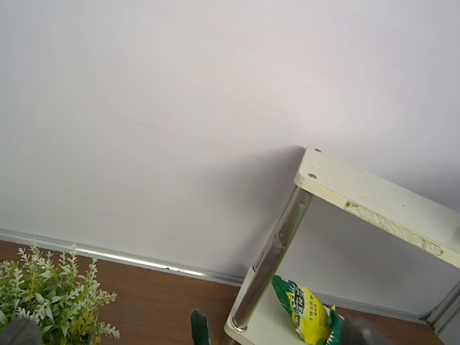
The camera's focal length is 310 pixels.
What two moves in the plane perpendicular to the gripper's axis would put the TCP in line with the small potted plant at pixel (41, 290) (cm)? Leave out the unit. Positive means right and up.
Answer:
-16, -20
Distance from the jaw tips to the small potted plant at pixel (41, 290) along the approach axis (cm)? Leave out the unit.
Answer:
18
